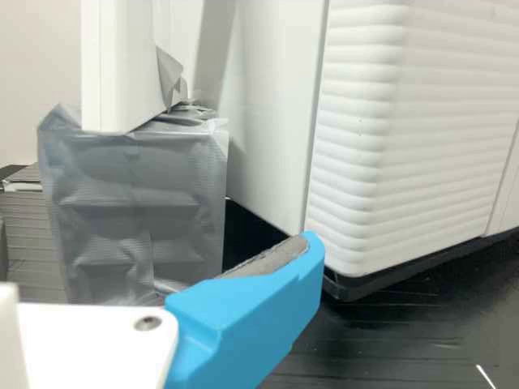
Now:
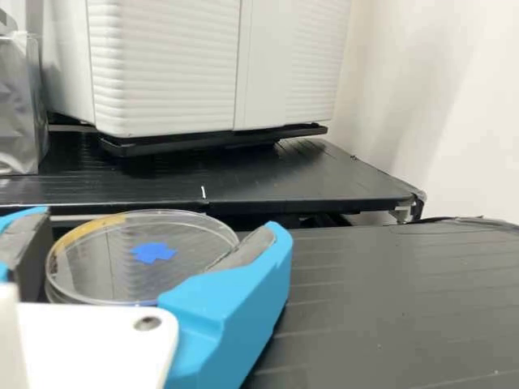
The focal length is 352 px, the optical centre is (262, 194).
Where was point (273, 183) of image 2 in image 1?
out of view
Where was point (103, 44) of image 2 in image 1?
[346, 142]
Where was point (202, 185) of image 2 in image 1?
[477, 362]
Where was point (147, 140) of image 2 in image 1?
[379, 272]
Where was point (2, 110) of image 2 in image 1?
[186, 229]
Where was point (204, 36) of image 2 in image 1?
[490, 109]
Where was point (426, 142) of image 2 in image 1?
out of view
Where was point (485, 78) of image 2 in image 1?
out of view
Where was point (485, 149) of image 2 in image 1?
out of view
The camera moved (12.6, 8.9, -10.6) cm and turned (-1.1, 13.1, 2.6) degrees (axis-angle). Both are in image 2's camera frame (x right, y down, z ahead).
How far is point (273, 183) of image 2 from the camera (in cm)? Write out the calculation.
Same point in image 1: out of view, so can't triangulate
Estimated depth ≈ 33.7 cm
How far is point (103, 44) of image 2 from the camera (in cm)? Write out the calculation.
Same point in image 1: (346, 142)
Lens distortion: small
Corrected for the turn = (346, 142) rotated by (1.1, -13.1, -2.6) degrees = (262, 135)
Disparity in x = 262 - 103 = 159 px
Pixels from centre = 262 - 262 = 0 px
Depth = (focal length × move right - pixels from centre × move ahead) / disparity = (352 × 12.6 - 0 × (-10.6)) / 159 = (4435.2 - 0) / 159 = 4435.2 / 159 = 27.9 cm
